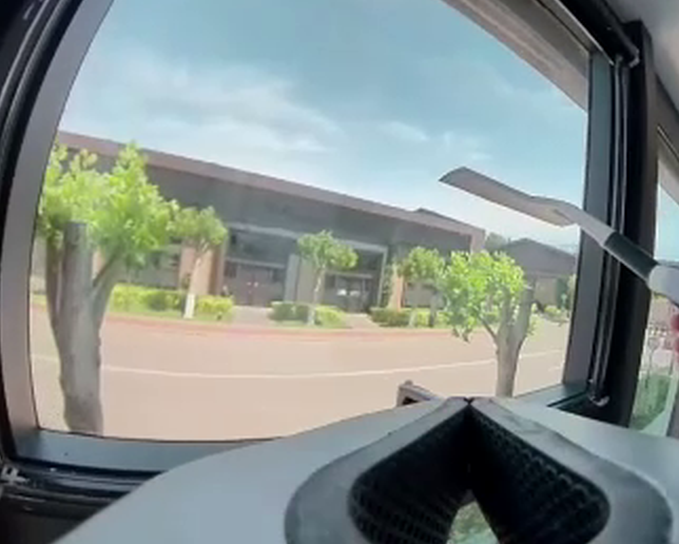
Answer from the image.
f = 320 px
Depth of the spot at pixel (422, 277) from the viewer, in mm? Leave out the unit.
430
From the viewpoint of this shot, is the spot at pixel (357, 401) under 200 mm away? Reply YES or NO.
NO
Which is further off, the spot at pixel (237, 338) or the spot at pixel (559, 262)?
spot at pixel (559, 262)
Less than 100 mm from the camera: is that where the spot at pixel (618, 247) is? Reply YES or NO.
NO
